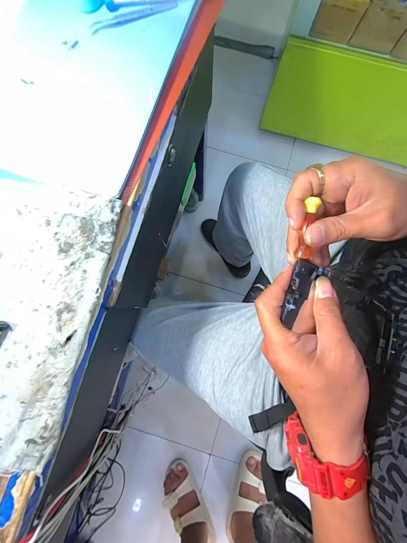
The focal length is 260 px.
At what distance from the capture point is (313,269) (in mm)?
240

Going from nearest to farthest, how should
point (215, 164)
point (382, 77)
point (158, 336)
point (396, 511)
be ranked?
point (396, 511) → point (158, 336) → point (382, 77) → point (215, 164)

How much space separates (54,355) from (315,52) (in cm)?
103.1

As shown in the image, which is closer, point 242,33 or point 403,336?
point 403,336

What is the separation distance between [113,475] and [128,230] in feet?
3.74

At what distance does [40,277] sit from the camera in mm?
283

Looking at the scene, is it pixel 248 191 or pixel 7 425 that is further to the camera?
pixel 248 191

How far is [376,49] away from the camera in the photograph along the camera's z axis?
70.7 cm

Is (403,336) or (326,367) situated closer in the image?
(326,367)

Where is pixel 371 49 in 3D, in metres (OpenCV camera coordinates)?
(0.491, -0.646, 0.710)

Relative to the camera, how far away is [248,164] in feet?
1.86

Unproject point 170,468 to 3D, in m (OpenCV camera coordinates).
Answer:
(-0.122, 0.732, 1.005)

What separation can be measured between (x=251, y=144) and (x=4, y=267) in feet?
3.87

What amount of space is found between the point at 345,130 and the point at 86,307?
3.949ft

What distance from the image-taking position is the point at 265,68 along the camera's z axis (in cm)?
125.2

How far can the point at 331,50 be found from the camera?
737 millimetres

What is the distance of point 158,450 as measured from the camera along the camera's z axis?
1.04 metres

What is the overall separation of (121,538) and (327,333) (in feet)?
4.56

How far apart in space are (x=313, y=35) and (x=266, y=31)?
2.813ft

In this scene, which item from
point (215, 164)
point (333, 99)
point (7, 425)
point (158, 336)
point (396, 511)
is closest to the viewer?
point (396, 511)

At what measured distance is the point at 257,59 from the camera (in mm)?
1256

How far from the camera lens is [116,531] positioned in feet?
3.50

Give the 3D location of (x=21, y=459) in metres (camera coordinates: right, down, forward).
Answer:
(-0.179, 0.184, 0.266)
